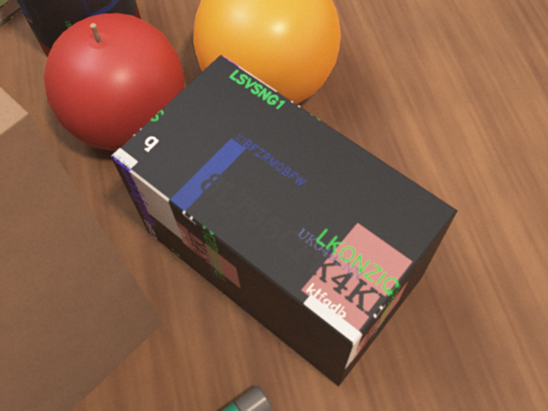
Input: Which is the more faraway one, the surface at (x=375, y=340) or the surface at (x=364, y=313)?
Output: surface at (x=375, y=340)
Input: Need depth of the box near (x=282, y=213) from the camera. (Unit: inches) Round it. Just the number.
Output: 9
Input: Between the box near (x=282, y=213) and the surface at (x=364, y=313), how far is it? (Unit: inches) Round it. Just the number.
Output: 2
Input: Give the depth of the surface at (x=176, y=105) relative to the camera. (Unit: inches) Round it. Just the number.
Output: 10
